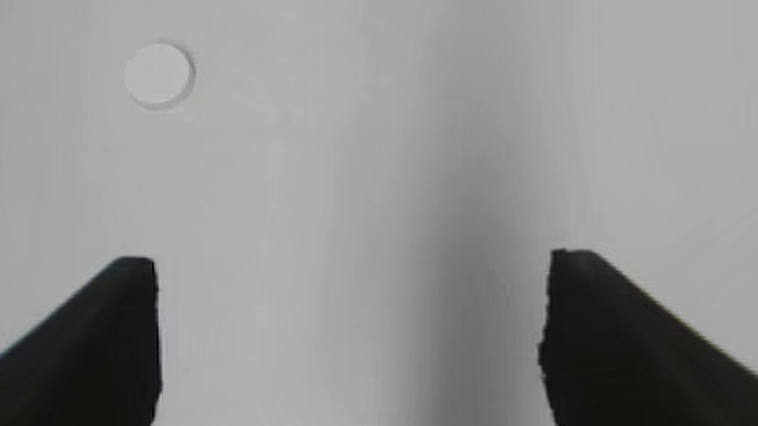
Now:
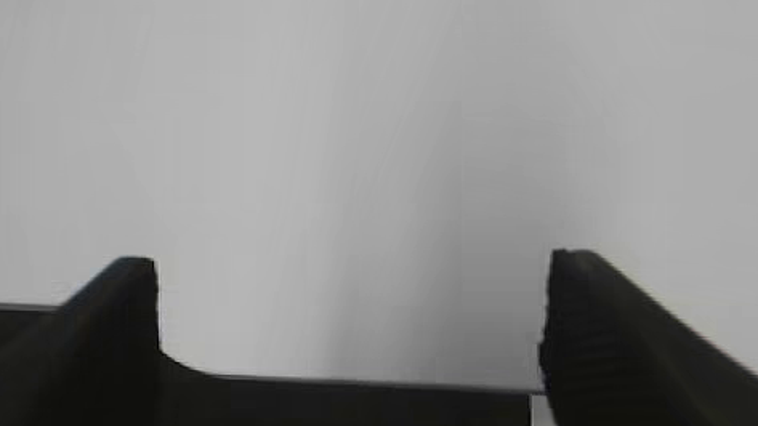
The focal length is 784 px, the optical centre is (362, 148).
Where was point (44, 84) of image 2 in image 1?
[59, 268]
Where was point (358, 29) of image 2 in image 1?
[326, 218]
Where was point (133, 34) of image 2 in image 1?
[135, 221]
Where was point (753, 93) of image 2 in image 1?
[653, 282]
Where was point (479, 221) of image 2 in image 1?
[424, 396]
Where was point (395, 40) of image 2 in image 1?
[357, 229]
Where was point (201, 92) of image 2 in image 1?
[193, 276]
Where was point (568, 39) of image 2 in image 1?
[502, 229]
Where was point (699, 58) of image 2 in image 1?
[610, 249]
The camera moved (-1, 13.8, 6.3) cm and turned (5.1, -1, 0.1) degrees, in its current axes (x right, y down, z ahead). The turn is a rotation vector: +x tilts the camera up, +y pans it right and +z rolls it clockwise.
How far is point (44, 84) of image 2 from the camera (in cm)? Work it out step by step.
In image 1: (59, 268)
Lens distortion: small
Corrected for the turn = (59, 268) rotated by (-5.1, 1, -0.1) degrees = (70, 340)
Shift in y = 340 - 84 = 256 px
Pixels from centre = 340 - 148 = 192 px
Depth = (focal length · move down - pixels from centre · move ahead) / shift = (784 · 13.8 - 192 · 6.3) / 256 = (10819.2 - 1209.6) / 256 = 9609.6 / 256 = 37.5 cm
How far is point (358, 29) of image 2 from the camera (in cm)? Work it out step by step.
In image 1: (326, 218)
Lens distortion: small
Corrected for the turn = (326, 218) rotated by (-5.1, 1, -0.1) degrees = (340, 289)
Shift in y = 289 - 29 = 260 px
Pixels from centre = 289 - 148 = 141 px
Depth = (focal length · move down - pixels from centre · move ahead) / shift = (784 · 13.8 - 141 · 6.3) / 260 = (10819.2 - 888.3) / 260 = 9930.9 / 260 = 38.2 cm
